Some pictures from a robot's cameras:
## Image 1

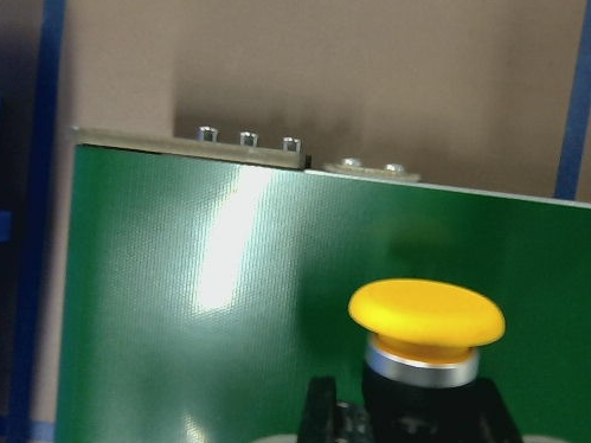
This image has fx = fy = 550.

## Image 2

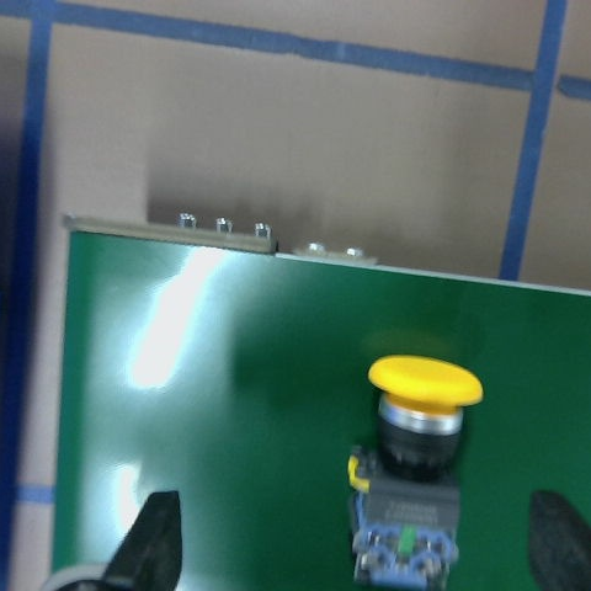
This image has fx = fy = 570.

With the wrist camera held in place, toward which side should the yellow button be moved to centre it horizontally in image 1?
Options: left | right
left
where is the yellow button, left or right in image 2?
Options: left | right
right
